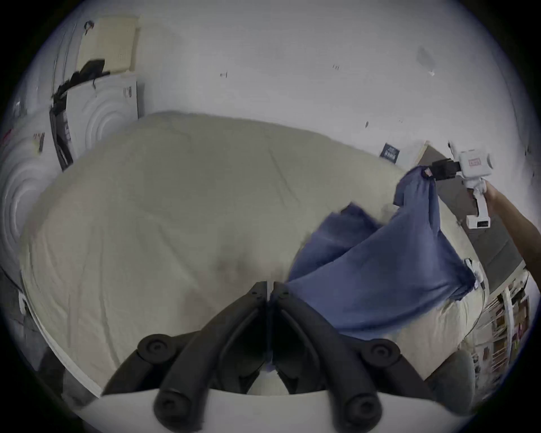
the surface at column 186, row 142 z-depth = 43.2 centimeters
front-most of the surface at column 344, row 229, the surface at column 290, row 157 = The surface at column 344, row 229
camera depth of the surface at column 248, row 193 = 31.2 centimeters
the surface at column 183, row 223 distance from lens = 23.1 centimeters
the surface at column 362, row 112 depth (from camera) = 79.6 centimeters
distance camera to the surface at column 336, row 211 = 33.2 centimeters
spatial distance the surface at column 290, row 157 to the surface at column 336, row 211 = 24.7 centimeters
